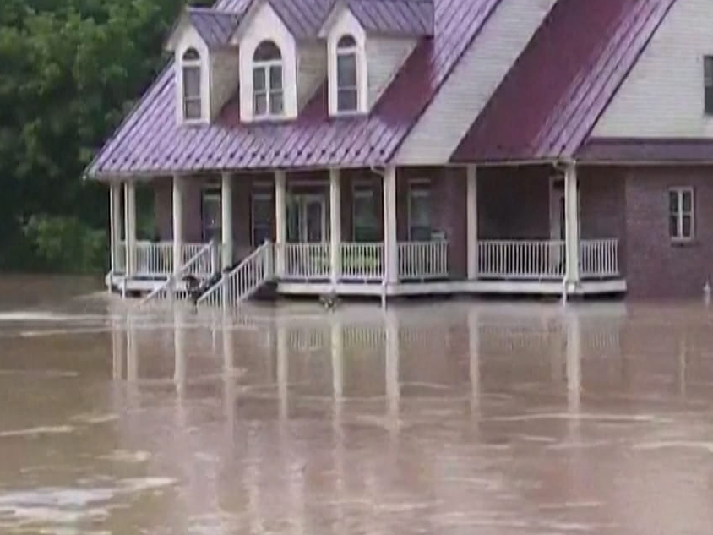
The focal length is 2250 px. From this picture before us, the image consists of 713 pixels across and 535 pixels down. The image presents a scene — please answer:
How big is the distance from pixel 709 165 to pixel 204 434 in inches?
922

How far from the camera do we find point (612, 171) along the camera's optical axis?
131 ft

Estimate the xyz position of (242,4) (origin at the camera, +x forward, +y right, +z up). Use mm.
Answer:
(46085, -2330, 5390)

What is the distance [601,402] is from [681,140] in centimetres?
2003

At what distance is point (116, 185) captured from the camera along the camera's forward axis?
46460 millimetres

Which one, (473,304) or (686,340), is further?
(473,304)

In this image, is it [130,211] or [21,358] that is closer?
[21,358]

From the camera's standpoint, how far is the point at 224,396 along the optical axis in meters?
22.1

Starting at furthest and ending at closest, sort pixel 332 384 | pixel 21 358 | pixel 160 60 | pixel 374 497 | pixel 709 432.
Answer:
pixel 160 60, pixel 21 358, pixel 332 384, pixel 709 432, pixel 374 497

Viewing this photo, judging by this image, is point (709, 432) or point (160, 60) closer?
point (709, 432)

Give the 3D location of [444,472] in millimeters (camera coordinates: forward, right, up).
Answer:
(16024, 626, -1457)

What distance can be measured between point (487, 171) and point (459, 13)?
3.03 m

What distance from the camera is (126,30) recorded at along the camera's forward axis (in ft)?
185

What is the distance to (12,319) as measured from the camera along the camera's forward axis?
120 ft

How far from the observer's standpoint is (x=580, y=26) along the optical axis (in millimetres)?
41236

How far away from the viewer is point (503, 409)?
66.7ft

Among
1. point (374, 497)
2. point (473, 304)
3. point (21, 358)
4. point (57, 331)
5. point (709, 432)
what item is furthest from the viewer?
point (473, 304)

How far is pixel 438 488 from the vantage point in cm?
1523

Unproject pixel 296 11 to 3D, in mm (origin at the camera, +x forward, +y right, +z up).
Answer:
(41591, -1117, 4736)

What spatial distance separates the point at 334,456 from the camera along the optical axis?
17.1 meters

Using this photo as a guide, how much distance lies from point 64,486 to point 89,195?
144 feet

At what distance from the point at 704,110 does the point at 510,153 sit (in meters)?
4.10

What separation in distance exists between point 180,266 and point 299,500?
28.9 metres
